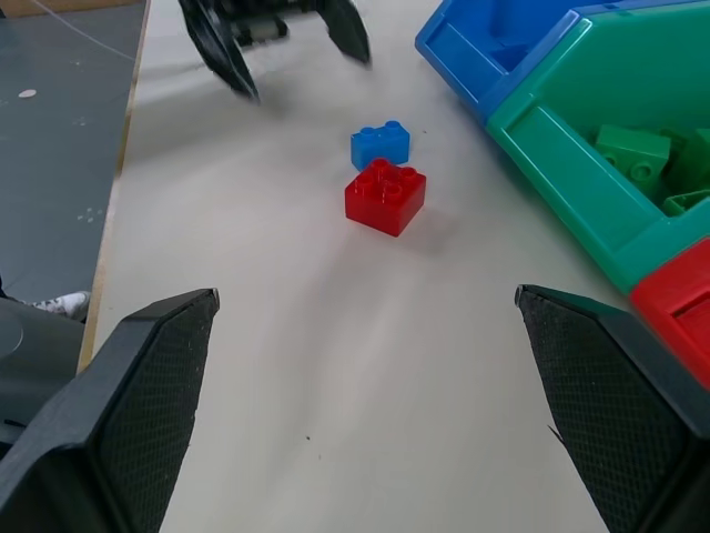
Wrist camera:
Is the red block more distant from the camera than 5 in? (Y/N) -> Y
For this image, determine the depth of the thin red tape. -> I can't tell, because I don't see any thin red tape.
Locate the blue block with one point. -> 379,144
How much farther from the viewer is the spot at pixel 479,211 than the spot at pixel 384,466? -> Subtracting the depth of the spot at pixel 384,466 from that of the spot at pixel 479,211 gives 3.3 in.
